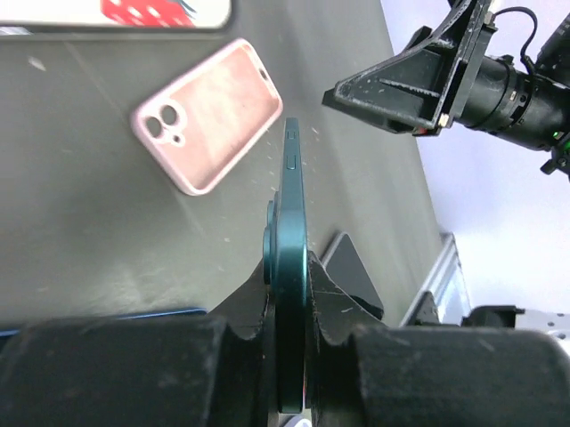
Measured across, the pale pink silicone phone case comes to 8 cm.
The pale pink silicone phone case is at a depth of 31 cm.
